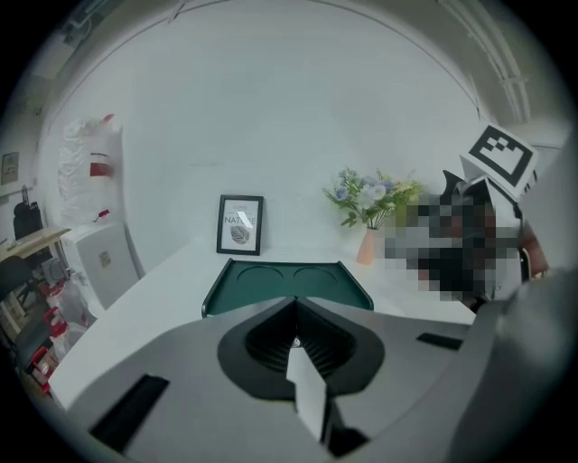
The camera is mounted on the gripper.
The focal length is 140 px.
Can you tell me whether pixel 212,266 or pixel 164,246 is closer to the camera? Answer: Pixel 212,266
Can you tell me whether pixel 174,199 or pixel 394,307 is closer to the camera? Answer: Pixel 394,307
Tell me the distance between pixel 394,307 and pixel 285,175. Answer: 50.6 centimetres
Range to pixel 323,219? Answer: 51.5 centimetres
